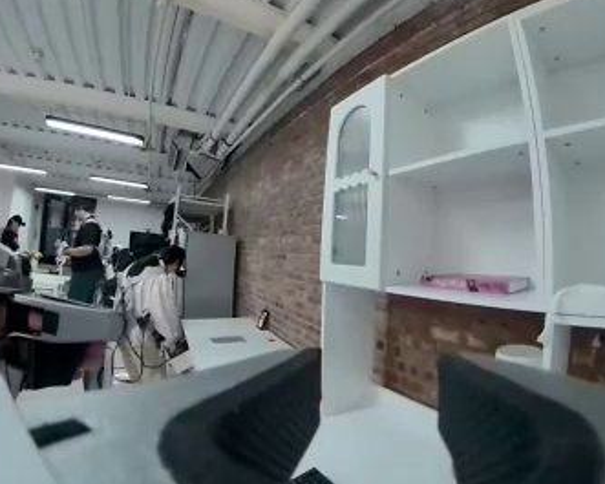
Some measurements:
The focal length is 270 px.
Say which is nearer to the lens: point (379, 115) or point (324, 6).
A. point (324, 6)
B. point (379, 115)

B. point (379, 115)

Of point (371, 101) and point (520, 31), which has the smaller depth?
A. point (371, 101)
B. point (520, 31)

B. point (520, 31)

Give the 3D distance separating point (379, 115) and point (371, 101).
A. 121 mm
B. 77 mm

B. 77 mm

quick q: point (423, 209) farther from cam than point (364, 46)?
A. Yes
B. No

B. No

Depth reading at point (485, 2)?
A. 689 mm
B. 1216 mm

A. 689 mm

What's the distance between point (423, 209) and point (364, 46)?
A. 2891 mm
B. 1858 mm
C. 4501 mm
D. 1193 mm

D. 1193 mm

